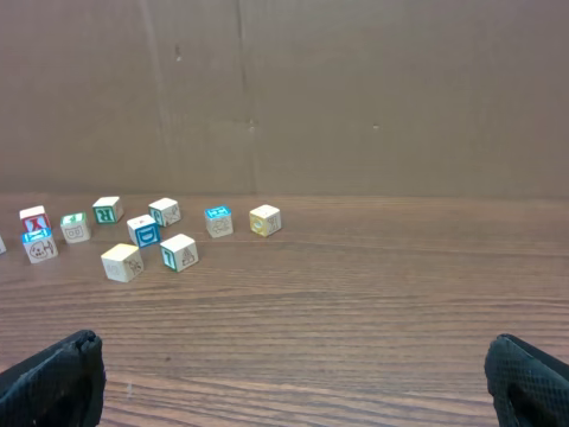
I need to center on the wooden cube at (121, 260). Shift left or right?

Left!

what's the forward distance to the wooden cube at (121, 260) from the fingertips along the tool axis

Approx. 11.6 in.

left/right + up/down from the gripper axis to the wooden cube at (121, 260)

Left by 8.1 in, down by 6.1 in.

